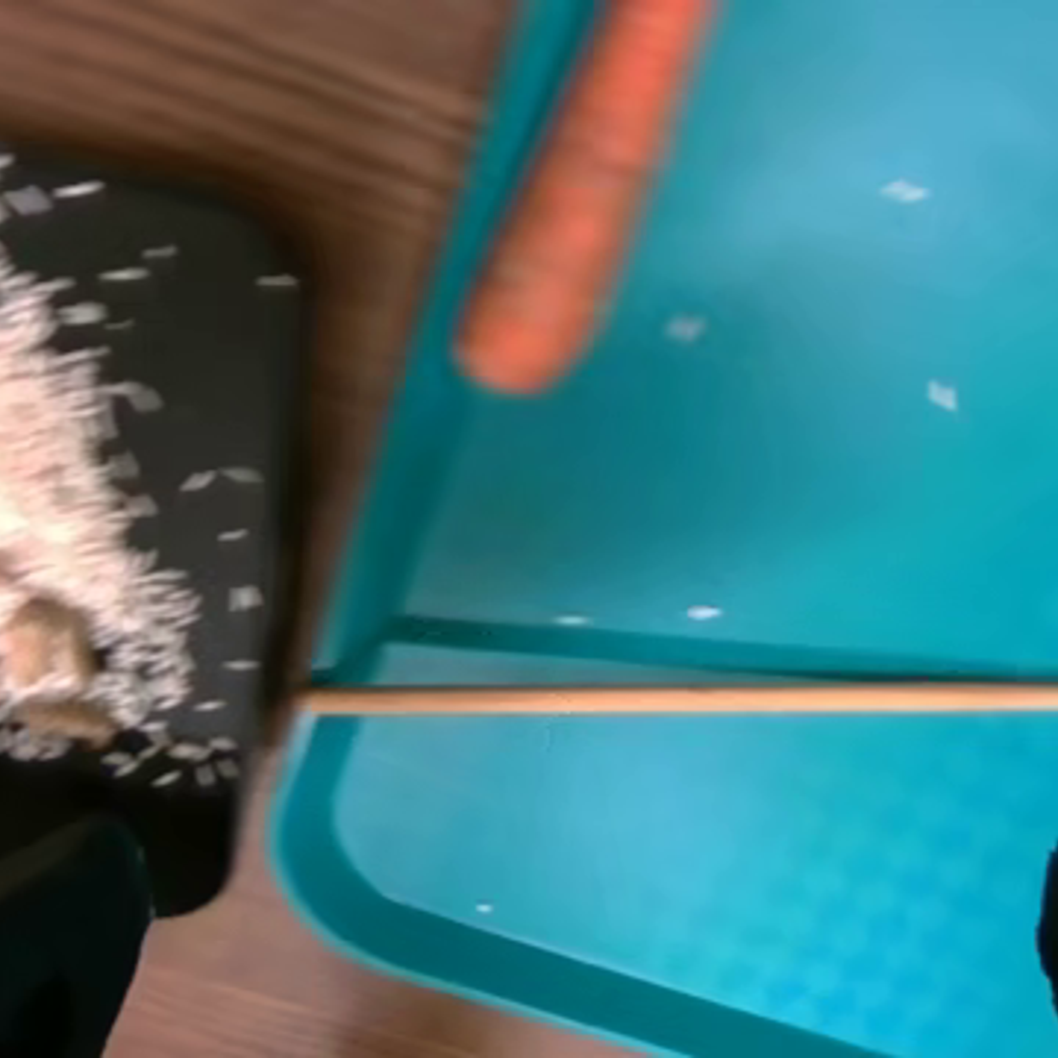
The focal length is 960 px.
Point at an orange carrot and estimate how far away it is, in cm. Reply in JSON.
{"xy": [556, 254], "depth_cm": 19.7}
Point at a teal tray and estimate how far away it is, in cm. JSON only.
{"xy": [1053, 383], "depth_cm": 22.8}
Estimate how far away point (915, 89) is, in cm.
20.5
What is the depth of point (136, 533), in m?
0.250
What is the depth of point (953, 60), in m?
0.203
